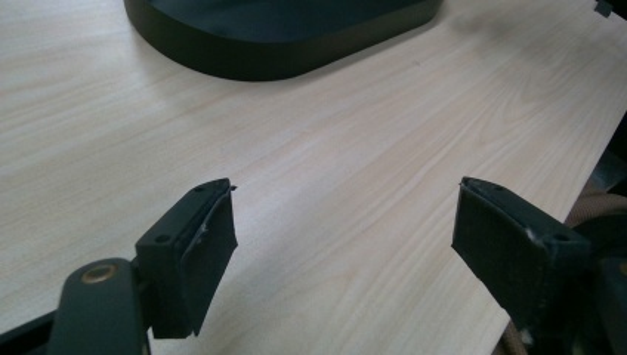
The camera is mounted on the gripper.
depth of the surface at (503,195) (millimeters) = 84
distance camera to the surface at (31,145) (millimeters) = 146
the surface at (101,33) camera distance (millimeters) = 189
